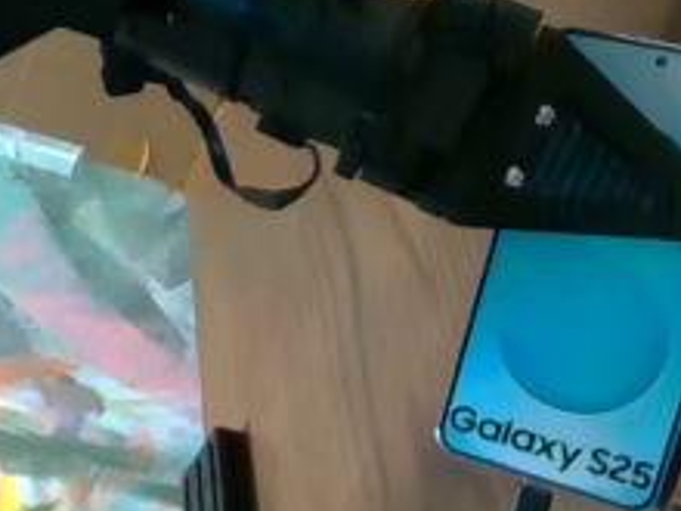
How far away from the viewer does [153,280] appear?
1.066 m

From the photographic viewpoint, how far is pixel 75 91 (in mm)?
884

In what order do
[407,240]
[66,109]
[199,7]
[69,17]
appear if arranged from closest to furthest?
[69,17] → [199,7] → [407,240] → [66,109]

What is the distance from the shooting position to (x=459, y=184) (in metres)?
0.327

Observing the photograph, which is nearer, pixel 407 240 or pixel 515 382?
pixel 515 382

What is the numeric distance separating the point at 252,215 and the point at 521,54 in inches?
18.37

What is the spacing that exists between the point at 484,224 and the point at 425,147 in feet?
0.104

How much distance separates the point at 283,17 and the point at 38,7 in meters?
0.078

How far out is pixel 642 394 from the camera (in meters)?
0.336

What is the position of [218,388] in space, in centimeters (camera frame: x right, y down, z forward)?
(-9.1, 9.7, 73.1)

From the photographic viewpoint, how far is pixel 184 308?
43.25 inches

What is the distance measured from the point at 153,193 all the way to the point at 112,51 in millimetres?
662

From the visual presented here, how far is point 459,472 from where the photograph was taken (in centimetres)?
44.6

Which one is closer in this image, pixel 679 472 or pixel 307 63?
pixel 307 63

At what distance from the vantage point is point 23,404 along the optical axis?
3.798ft

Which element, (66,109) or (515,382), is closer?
(515,382)

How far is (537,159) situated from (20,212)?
760mm

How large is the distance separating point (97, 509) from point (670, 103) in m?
1.120

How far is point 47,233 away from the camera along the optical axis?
1.007 meters

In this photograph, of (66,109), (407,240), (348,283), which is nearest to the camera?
(407,240)

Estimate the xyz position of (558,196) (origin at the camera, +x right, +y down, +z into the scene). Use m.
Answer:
(0.065, -0.018, 0.330)

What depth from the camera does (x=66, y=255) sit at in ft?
3.375

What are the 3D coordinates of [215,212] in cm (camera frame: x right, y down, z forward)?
(-10.8, -3.7, 84.7)
